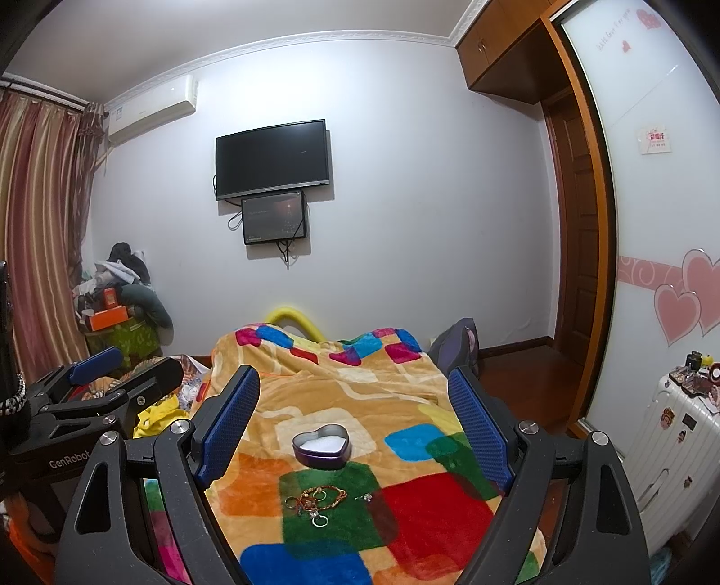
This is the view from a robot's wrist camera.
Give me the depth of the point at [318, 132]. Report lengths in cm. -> It's roughly 146.0 centimeters from the lens.
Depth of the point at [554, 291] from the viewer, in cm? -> 180.4 centimeters or so.
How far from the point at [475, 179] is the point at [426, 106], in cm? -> Just about 60.6 centimeters.
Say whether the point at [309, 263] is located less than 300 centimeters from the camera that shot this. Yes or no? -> Yes
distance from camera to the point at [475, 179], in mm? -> 1631 millimeters or so.
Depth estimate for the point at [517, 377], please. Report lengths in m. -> Estimated at 1.588 meters.
